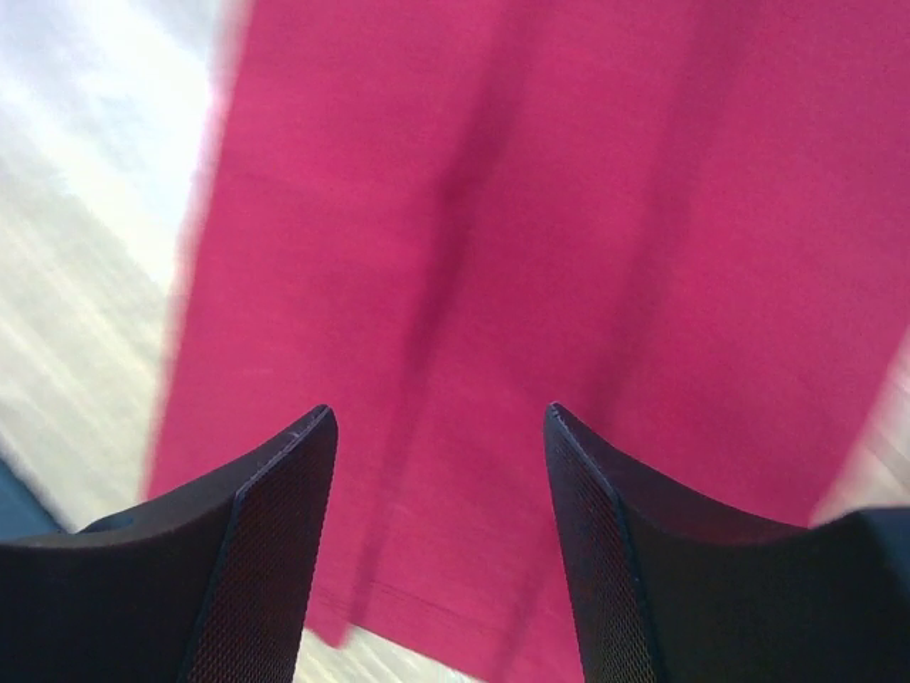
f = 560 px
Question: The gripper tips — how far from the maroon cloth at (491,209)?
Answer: roughly 100 mm

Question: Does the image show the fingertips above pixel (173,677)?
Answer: yes

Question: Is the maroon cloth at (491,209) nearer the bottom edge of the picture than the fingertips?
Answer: no

